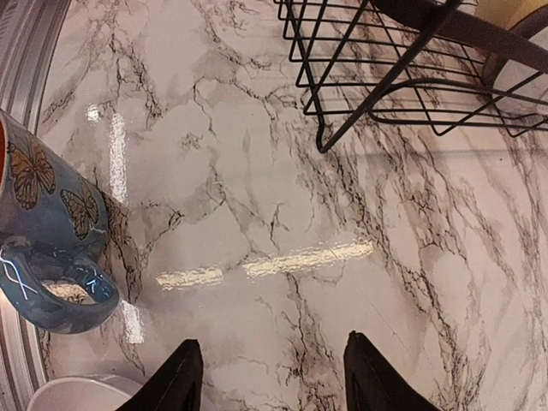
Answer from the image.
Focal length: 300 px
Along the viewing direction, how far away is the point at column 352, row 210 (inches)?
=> 8.5 inches
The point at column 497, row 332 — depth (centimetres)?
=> 20.4 centimetres
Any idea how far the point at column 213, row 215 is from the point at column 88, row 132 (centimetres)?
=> 13.0 centimetres
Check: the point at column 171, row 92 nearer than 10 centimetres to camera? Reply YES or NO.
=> NO
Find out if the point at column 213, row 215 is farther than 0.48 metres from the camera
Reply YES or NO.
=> NO
